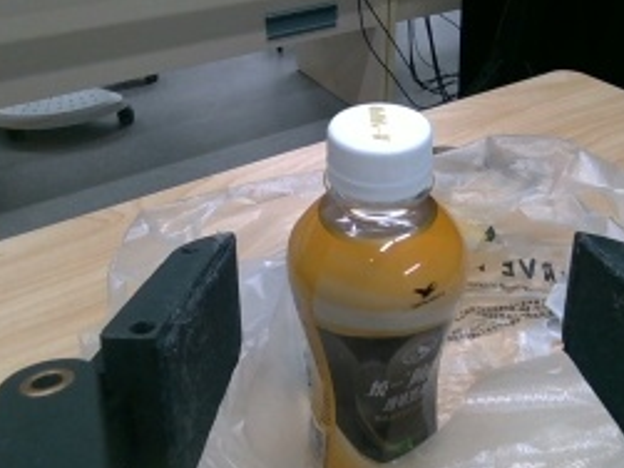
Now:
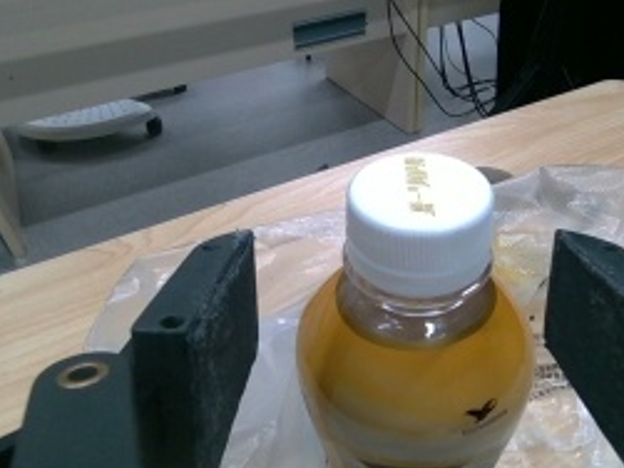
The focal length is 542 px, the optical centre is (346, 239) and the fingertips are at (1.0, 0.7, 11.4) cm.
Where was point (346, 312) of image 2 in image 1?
[326, 222]
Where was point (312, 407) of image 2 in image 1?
[298, 298]
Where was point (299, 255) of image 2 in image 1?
[281, 212]
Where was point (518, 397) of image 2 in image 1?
[454, 286]
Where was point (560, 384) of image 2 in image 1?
[504, 322]
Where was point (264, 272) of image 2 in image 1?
[251, 226]
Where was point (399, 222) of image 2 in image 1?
[365, 147]
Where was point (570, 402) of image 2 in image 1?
[512, 335]
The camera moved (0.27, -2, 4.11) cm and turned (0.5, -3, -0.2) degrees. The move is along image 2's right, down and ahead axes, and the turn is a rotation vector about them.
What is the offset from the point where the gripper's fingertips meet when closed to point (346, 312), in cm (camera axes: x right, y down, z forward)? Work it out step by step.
In image 1: (326, 222)
Lens distortion: small
With the camera's turn undone = (326, 222) rotated by (-0.5, 3, 0.2) degrees = (354, 227)
Disparity in y = 227 − 312 = -85 px
Pixels from centre = 227 − 239 = -12 px
Depth = (focal length × move down − pixels from centre × move ahead) ÷ disparity = (542 × (-2) − (-12) × 4.11) ÷ (-85) = (-1084 − (-49.32)) ÷ (-85) = -1034.68 ÷ (-85) = 12.2 cm
Right of the camera = (x − centre x) × depth ÷ focal length = (346 − 346) × 12.2 ÷ 542 = 0.0 cm
Down from the camera = (y − centre y) × depth ÷ focal length = (312 − 239) × 12.2 ÷ 542 = 1.6 cm
From the fingertips = (right, down, depth) − fingertips = (0.0, 1.6, 12.2) − (1.0, 0.7, 11.4) = (-1.0, 0.9, 0.8) cm
If I closed now, would that point be between the fingertips? maybe
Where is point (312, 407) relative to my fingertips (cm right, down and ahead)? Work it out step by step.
In image 1: (298, 298)
Lens distortion: small
With the camera's turn undone = (298, 298) rotated by (-0.5, 3, 0.2) degrees = (326, 302)
Disparity in y = 302 − 407 = -105 px
Pixels from centre = 302 − 239 = 63 px
Depth = (focal length × move down − pixels from centre × move ahead) ÷ disparity = (542 × (-2) − 63 × 4.11) ÷ (-105) = (-1084 − 258.93) ÷ (-105) = -1342.93 ÷ (-105) = 12.8 cm
Right of the camera = (x − centre x) × depth ÷ focal length = (312 − 346) × 12.8 ÷ 542 = -0.8 cm
Down from the camera = (y − centre y) × depth ÷ focal length = (407 − 239) × 12.8 ÷ 542 = 4.0 cm
From the fingertips = (right, down, depth) − fingertips = (-0.8, 4.0, 12.8) − (1.0, 0.7, 11.4) = (-1.8, 3.3, 1.4) cm
If I closed now, would that point be between the fingertips? no
